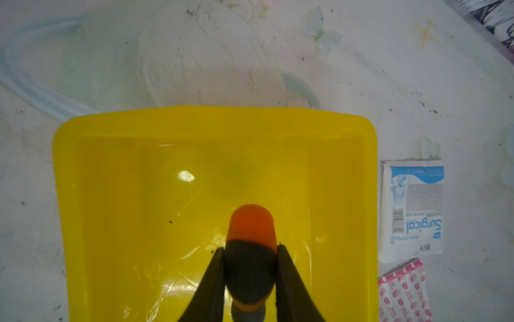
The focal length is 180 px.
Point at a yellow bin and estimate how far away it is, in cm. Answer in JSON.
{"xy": [158, 172], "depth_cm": 15.7}
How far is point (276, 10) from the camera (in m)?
0.183
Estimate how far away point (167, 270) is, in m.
0.160
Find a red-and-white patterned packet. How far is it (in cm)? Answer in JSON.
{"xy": [402, 291], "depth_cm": 22.0}
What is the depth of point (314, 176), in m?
0.178
